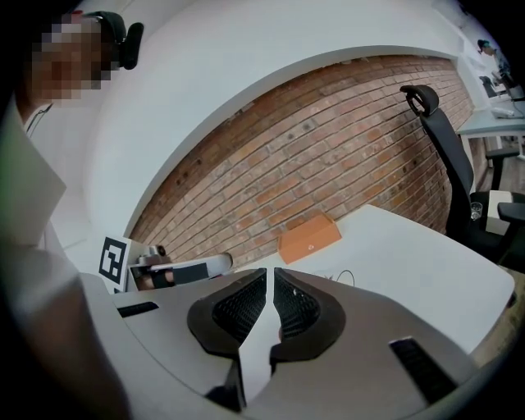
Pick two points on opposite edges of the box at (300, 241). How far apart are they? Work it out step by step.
Real size ≈ 24.0 cm
Edges: (279, 253), (335, 223)
Size in the image = √((335 - 279)² + (253 - 223)²) = 64 px
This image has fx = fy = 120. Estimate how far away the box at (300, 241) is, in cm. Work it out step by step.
Depth = focal length · real size / size in the image = 120 · 24.0 / 64 = 45.0 cm
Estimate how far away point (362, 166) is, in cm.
47.4
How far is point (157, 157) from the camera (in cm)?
47.3
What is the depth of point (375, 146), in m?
0.439
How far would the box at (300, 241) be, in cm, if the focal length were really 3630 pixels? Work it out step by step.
Depth = focal length · real size / size in the image = 3630 · 24.0 / 64 = 1361.2 cm
